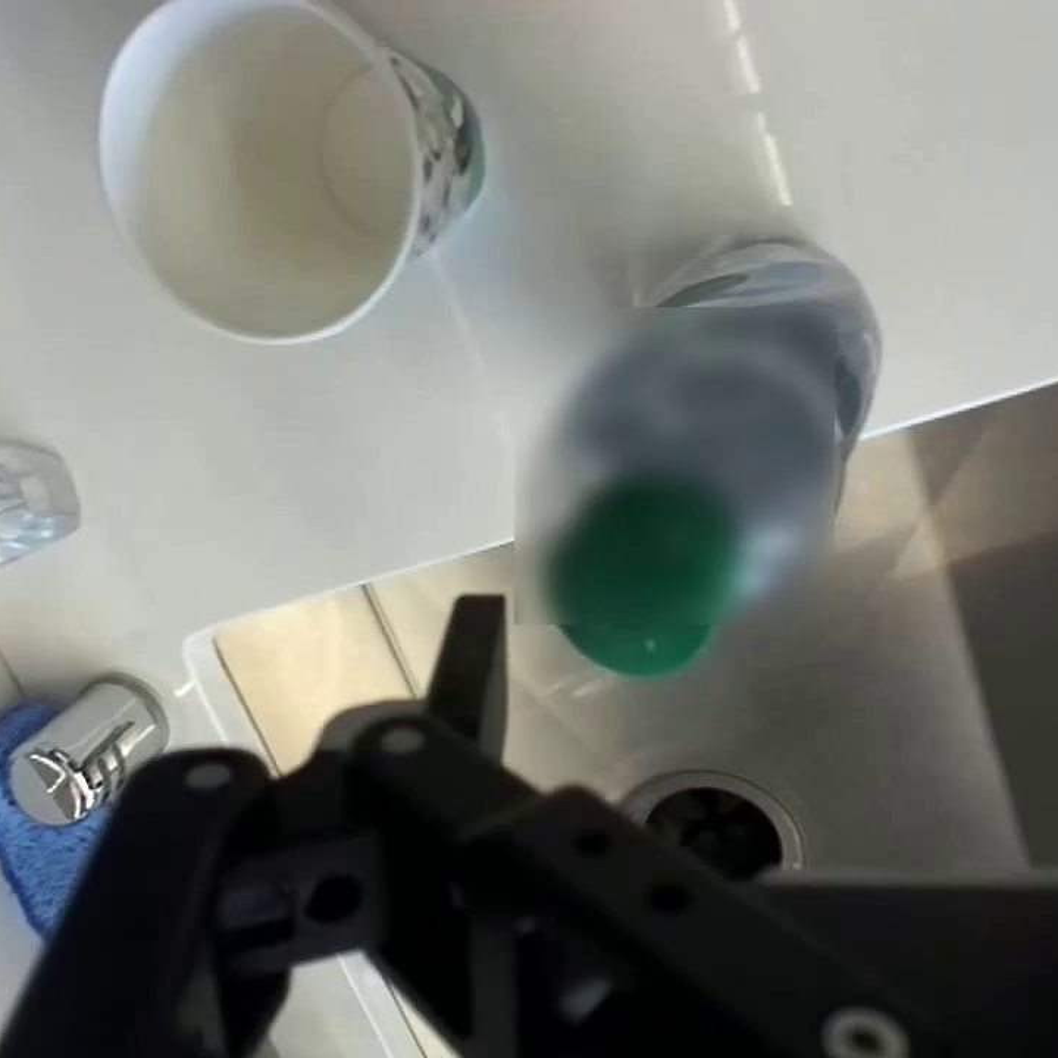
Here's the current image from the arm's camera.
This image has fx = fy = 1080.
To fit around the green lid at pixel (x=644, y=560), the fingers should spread 28 millimeters.
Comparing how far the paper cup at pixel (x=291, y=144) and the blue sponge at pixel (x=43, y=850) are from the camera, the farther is the blue sponge.
